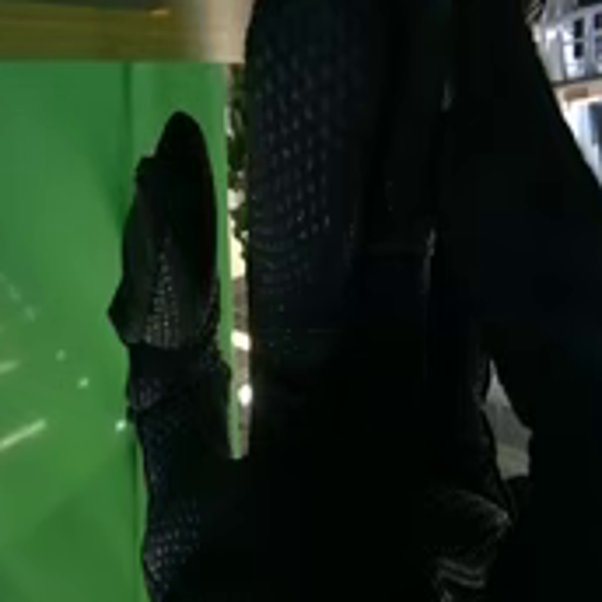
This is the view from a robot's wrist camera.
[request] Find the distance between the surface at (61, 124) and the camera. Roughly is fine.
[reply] Estimated at 43 inches.
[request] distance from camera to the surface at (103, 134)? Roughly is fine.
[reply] Estimated at 46 inches.
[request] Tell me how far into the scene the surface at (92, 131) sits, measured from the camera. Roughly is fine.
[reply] Close to 45 inches.
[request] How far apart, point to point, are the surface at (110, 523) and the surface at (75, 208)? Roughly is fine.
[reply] Best guess: 22 inches.
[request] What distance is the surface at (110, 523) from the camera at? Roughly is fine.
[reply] That's 50 inches.
